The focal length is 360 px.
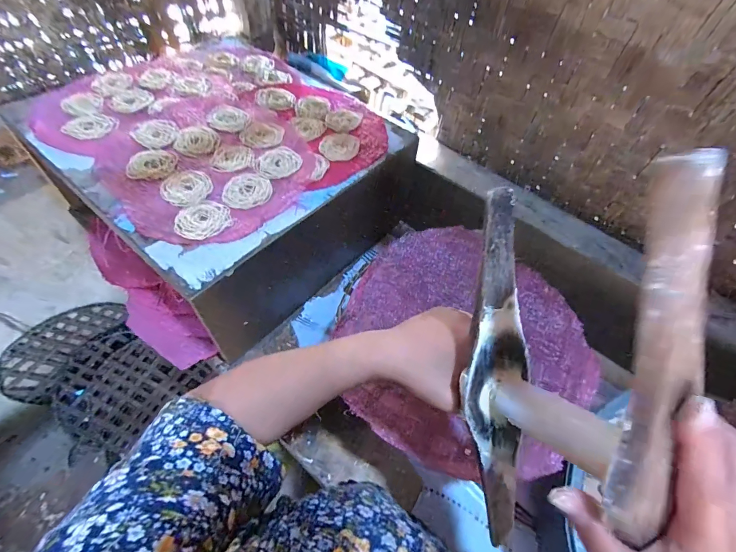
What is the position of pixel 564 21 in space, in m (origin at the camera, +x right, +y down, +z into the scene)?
(0.333, -0.433, 0.603)

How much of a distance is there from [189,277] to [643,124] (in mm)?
785

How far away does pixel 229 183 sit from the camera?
0.583m

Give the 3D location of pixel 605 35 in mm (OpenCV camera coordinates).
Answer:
(386, -391, 577)

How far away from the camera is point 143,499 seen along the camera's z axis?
211 millimetres

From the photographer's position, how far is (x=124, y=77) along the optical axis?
73.6 cm

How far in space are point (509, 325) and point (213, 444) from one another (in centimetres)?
24.1

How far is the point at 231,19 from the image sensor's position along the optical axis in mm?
1058

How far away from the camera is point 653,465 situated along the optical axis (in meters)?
0.166

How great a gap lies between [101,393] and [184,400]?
3.959 feet

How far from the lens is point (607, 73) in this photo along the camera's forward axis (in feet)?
1.994

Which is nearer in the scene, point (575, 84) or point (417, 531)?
point (417, 531)

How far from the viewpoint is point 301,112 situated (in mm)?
720

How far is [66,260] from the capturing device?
0.930 m

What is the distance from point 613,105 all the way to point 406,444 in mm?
675

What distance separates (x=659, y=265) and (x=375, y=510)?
0.952 feet

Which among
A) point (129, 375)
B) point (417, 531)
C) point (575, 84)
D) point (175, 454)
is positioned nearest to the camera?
point (175, 454)

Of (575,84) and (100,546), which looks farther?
(575,84)

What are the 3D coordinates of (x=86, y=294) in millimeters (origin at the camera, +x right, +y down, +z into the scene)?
(-843, 56, 1062)

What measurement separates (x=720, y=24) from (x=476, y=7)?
38.5cm

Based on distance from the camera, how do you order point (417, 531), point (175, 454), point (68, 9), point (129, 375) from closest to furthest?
1. point (175, 454)
2. point (417, 531)
3. point (68, 9)
4. point (129, 375)

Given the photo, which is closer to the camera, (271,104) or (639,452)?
(639,452)

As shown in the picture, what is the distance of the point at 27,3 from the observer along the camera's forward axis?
75.4 cm
